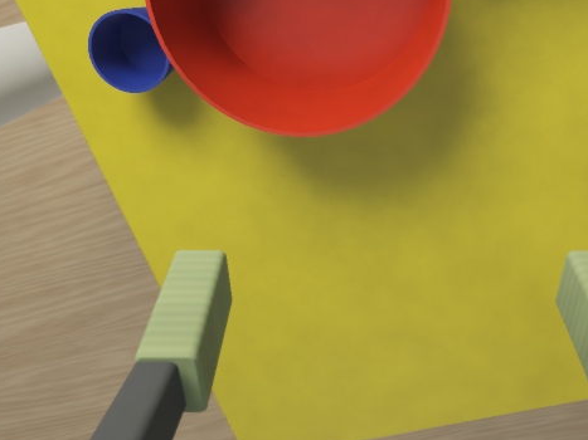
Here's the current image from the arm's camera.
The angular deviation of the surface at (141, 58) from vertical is 90 degrees.
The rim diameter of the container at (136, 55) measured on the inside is 0.038 m.
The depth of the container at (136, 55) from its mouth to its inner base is 0.029 m.
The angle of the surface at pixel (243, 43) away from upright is 90 degrees.
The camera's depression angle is 62 degrees.
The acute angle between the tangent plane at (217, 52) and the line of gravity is 4 degrees.
